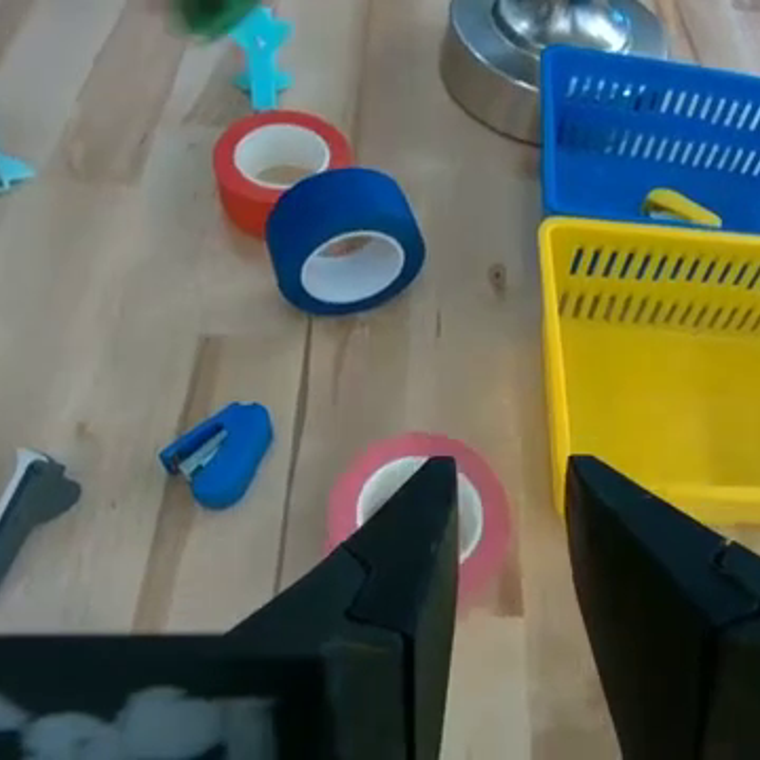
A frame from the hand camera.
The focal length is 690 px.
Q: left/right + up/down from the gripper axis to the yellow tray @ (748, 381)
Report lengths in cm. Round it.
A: The alignment correction needed for the yellow tray @ (748, 381) in the gripper's own frame is 12 cm to the right and 5 cm down.
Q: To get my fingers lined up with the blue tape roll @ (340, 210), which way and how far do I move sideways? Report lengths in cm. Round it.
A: Looks like 6 cm to the left.
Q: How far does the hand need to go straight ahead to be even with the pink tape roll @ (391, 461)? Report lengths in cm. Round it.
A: 12 cm forward.
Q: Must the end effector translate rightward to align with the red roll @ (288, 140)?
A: no
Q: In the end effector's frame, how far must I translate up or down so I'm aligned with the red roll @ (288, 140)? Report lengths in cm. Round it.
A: The TCP, moving up or down in the gripper frame to center on the red roll @ (288, 140), needs to go 5 cm up.
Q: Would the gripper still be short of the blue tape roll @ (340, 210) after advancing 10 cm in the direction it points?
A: yes
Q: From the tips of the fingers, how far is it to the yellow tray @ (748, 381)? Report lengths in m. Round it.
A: 0.23 m away.
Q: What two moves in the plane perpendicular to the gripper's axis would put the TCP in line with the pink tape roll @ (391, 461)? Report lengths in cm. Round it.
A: Move 4 cm to the left and 6 cm down.
